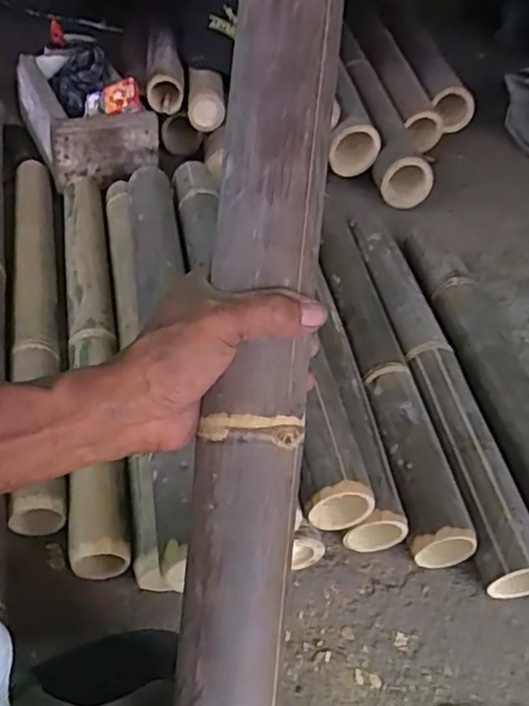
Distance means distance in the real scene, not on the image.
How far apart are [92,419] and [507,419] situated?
0.546 m

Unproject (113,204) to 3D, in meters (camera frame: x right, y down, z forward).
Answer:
(-0.228, -0.222, 0.975)

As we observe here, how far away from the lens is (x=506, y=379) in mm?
804

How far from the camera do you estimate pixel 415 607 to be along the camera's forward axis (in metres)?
0.618

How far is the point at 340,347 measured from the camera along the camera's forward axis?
0.793 m

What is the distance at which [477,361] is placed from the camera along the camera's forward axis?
0.825 m

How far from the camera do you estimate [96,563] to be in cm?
56.7

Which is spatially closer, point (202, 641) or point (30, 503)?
point (202, 641)

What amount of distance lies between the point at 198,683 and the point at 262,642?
4.6cm

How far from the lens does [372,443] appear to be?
691 millimetres

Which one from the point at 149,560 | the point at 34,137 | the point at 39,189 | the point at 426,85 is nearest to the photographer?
the point at 149,560

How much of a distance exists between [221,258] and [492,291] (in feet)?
2.630

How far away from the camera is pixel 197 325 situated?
34.8 centimetres

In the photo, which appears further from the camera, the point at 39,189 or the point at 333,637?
the point at 39,189

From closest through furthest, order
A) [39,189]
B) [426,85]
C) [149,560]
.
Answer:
[149,560]
[39,189]
[426,85]

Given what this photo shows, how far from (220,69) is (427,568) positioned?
97.0cm

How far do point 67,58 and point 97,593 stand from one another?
1.005m

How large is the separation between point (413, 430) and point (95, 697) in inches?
16.95

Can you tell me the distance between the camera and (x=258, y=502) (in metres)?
0.359

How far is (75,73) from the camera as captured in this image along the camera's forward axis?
1.196 meters

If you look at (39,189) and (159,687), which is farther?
(39,189)

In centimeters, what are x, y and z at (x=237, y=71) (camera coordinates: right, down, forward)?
(-1.7, -16.3, 39.2)

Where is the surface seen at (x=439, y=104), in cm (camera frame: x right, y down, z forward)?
(38.1, -54.5, 152.3)
